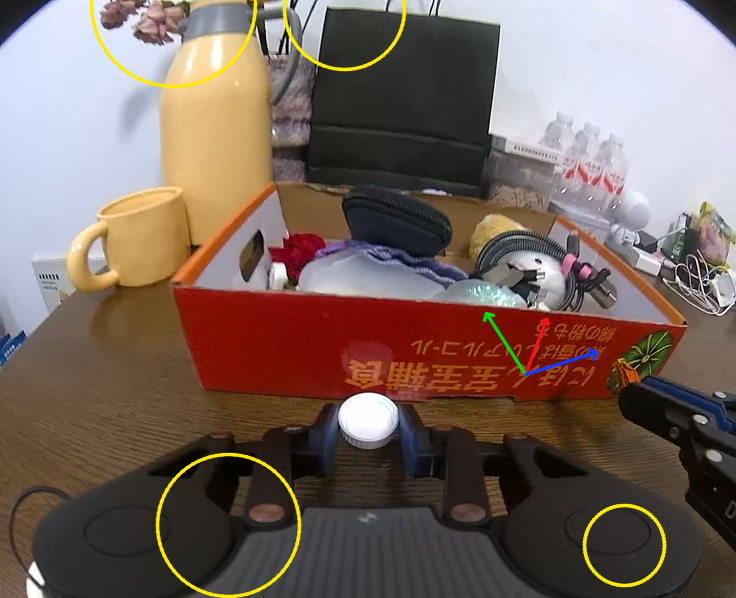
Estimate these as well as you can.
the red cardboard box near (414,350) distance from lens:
16.3 cm
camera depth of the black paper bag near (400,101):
39.3 cm
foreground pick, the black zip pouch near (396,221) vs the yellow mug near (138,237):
the black zip pouch
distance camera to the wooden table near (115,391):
17.2 cm
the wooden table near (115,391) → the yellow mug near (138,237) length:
15.2 cm
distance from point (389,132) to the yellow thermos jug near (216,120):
24.3 cm
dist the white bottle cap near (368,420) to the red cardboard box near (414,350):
4.3 cm
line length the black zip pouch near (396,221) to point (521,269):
9.9 cm
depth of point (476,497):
6.5 cm
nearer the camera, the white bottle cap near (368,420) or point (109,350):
the white bottle cap near (368,420)
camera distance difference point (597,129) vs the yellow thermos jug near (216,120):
15.4 cm
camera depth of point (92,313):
23.5 cm
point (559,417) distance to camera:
18.6 cm
